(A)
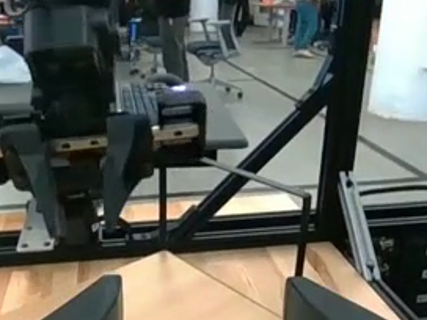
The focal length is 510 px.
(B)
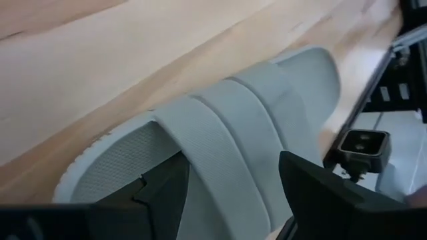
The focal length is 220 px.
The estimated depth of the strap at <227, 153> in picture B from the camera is 4.2 inches.
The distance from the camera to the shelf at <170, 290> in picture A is 21.2 inches.
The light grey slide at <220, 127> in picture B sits 4.2 inches from the camera.
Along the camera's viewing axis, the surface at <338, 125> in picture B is 11.5 inches out.
